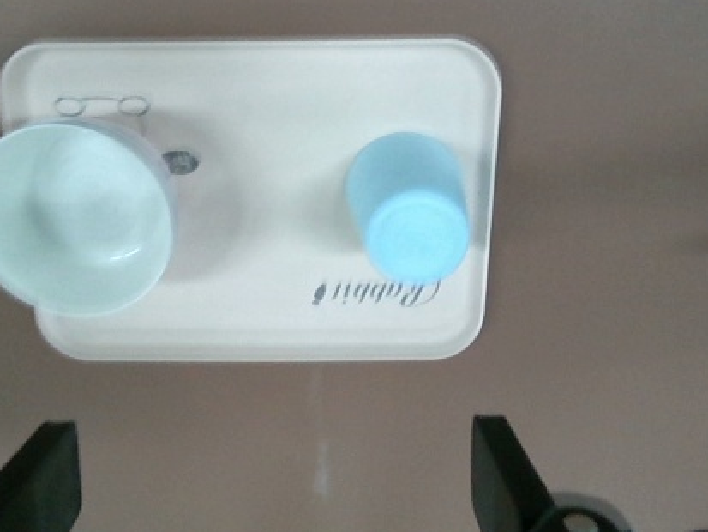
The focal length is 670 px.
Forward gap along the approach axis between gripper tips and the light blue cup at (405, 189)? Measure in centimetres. That'd be 18.6 cm.
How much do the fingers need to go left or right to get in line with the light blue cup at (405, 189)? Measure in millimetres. About 54 mm right.
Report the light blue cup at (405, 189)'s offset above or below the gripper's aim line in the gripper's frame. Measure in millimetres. You'd move 41 mm up.
